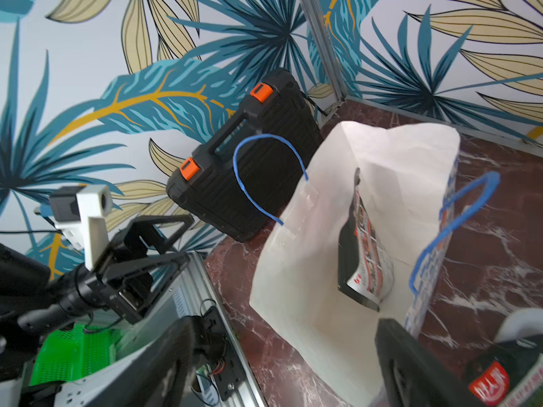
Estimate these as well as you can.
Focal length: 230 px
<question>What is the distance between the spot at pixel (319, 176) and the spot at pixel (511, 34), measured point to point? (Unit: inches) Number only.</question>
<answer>15.1</answer>
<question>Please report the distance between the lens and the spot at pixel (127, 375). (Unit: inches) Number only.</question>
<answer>2.7</answer>
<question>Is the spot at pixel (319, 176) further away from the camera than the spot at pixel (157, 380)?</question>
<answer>yes</answer>
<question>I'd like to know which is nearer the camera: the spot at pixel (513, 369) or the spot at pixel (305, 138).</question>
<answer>spot at pixel (513, 369)</answer>
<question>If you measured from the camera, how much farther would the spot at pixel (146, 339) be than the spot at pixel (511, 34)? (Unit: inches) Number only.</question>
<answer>15.4</answer>
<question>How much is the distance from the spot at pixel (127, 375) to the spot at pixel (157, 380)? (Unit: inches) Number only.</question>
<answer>0.5</answer>
